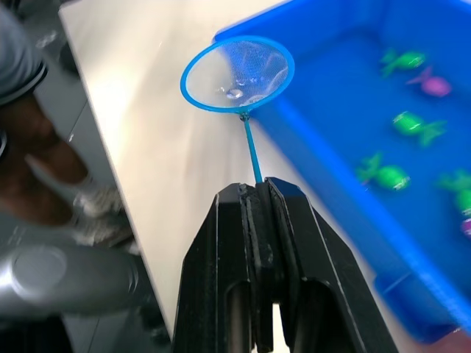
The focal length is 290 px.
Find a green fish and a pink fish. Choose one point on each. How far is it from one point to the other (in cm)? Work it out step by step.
Green fish: at (390, 176), depth: about 23.3 cm
Pink fish: at (436, 86), depth: about 27.4 cm
Difference in the image plane: about 11.0 cm
Depth difference = 27.4 - 23.3 = 4.1 cm
Straight-line distance = sqrt(difference in the image plane^2 + depth difference^2) = sqrt(11.0^2 + 4.1^2) = 11.7 cm
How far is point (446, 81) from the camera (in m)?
0.280
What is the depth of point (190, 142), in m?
0.318
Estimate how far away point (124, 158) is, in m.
0.319
